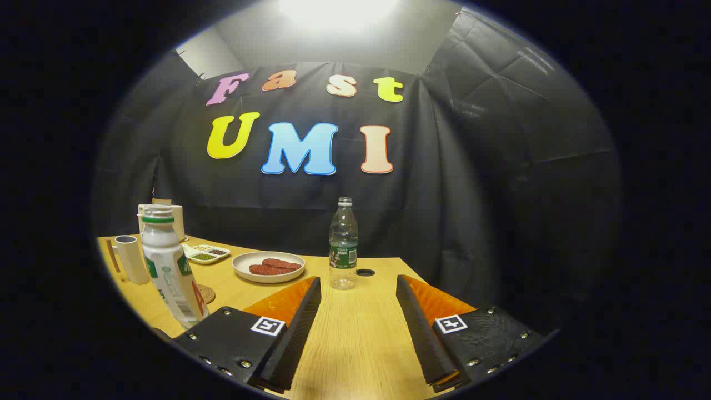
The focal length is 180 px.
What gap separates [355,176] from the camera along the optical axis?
0.85 meters

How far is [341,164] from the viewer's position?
2.773ft

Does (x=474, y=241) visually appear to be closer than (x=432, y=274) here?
Yes

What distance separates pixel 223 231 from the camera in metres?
0.79

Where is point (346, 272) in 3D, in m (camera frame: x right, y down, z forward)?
(-0.031, 0.172, 0.392)

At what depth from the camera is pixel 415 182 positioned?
0.88m

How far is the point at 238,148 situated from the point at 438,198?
3.677 feet

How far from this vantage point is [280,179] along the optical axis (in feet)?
2.66

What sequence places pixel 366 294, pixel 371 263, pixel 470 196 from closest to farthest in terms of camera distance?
pixel 366 294 < pixel 371 263 < pixel 470 196

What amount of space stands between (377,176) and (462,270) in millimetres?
667

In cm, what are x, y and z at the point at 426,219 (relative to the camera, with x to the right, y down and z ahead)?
(33.1, 7.2, 86.7)

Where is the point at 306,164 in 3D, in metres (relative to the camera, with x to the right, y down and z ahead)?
(-0.253, -0.231, 0.822)

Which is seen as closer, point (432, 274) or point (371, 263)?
point (371, 263)

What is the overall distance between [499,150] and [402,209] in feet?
1.90

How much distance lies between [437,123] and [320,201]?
2.742ft

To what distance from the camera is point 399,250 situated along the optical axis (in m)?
0.89

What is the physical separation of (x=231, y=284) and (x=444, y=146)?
1115 millimetres

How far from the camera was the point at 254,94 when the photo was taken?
0.79 meters

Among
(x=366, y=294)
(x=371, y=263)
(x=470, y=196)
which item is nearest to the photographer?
(x=366, y=294)

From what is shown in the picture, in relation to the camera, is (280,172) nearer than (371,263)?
No

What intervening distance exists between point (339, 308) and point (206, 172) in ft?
3.56

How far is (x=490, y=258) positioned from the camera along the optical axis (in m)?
0.62

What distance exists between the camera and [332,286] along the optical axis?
15.58 inches
